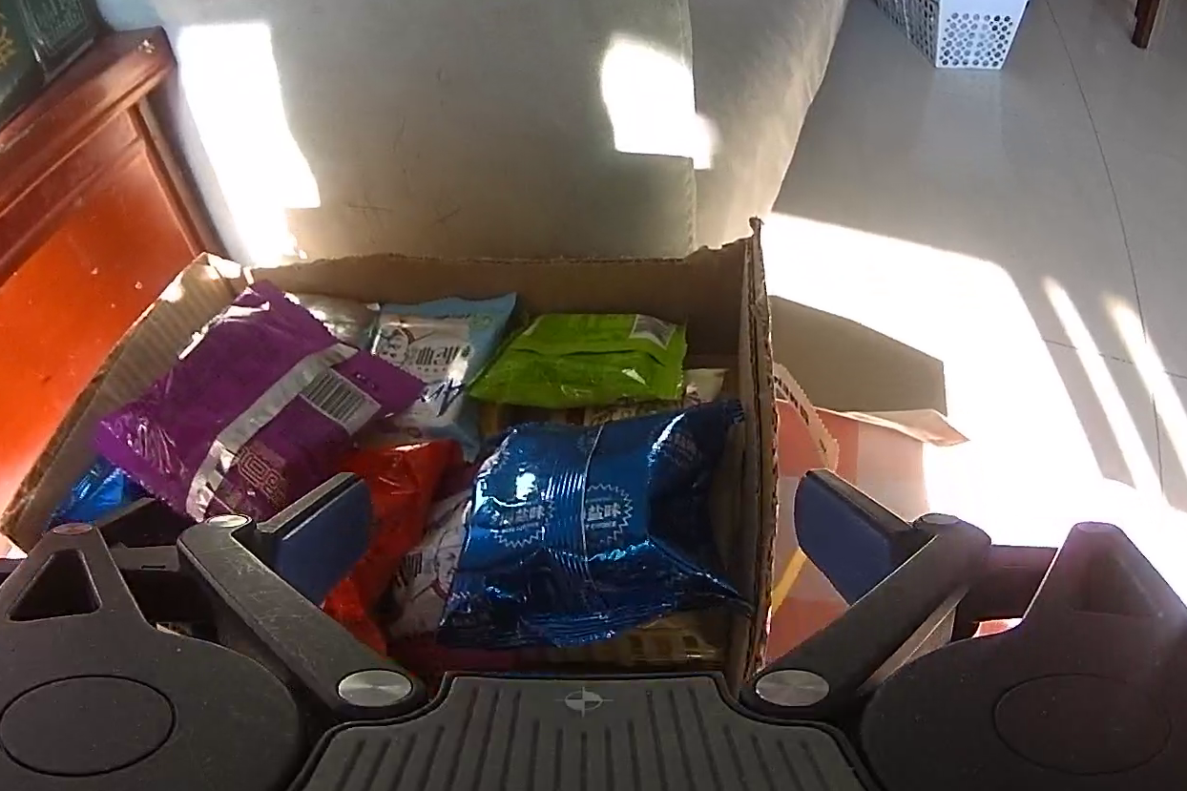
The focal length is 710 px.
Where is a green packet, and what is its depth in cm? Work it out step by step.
Position in the image: (566, 357)
Edge pixels: (492, 361), (684, 361)
Size in pixels = 684 − 492 = 192 px
Real size ≈ 7.6 cm
Depth = focal length × real size ÷ size in pixels = 710 × 7.6 ÷ 192 = 28.1 cm
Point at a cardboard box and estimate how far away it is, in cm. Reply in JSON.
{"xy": [715, 292], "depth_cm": 30.1}
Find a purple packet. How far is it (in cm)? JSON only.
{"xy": [248, 422], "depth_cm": 23.8}
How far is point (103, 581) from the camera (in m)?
0.066
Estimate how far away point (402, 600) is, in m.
0.223
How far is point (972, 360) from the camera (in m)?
0.712
